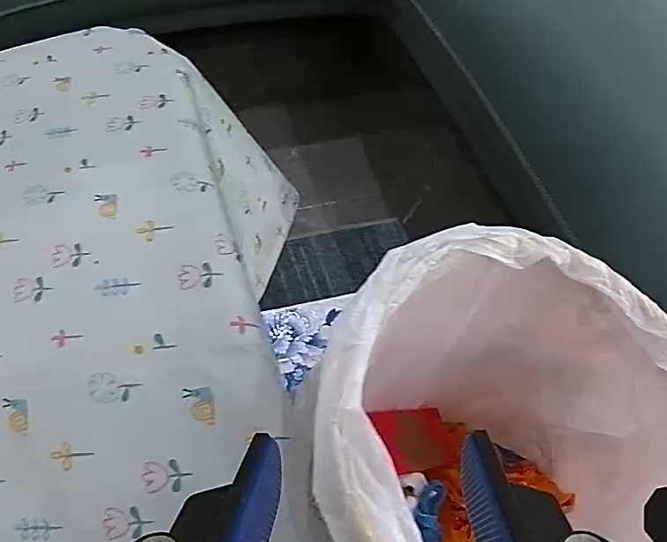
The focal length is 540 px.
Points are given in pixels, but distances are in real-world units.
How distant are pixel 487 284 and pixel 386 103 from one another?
2.690ft

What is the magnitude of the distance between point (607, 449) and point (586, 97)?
39.2cm

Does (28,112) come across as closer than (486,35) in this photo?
Yes

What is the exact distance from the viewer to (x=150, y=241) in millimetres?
296

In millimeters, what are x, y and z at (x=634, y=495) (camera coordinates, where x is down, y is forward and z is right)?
(155, 312, 209)

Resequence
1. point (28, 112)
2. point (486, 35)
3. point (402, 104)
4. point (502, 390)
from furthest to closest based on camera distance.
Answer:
point (402, 104) → point (486, 35) → point (502, 390) → point (28, 112)

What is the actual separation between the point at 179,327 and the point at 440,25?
24.51 inches

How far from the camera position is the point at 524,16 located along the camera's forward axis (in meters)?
0.613

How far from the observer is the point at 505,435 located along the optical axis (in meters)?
0.448

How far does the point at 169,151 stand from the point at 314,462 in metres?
0.217

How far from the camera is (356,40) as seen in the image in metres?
1.150

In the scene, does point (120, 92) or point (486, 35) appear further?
point (486, 35)

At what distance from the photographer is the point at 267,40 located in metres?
1.103

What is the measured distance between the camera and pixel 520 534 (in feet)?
0.266

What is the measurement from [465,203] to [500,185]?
266 millimetres

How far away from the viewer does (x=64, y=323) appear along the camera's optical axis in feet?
0.859

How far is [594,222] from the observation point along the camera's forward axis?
0.523 meters

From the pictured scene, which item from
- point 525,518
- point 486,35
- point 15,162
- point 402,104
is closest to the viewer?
point 525,518

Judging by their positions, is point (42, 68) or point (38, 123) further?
point (42, 68)

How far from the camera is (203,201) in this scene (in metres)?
0.316

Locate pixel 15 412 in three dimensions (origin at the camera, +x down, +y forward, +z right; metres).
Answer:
(0.067, 0.232, -0.161)

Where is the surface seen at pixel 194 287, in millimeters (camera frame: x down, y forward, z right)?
(8, 284, -74)

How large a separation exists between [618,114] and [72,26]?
75.9 cm
